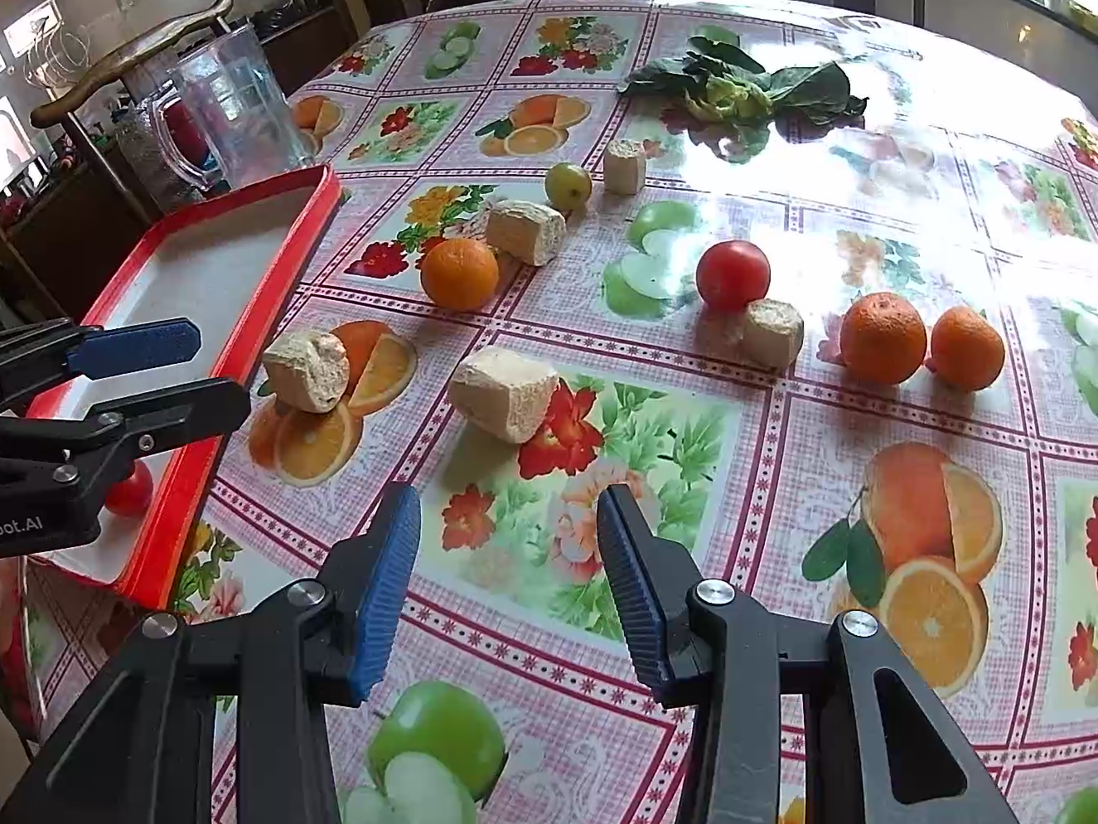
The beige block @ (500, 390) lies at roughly 17 centimeters from the camera.
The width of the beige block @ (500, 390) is 3 centimeters.
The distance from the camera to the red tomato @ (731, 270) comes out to 18 centimeters.
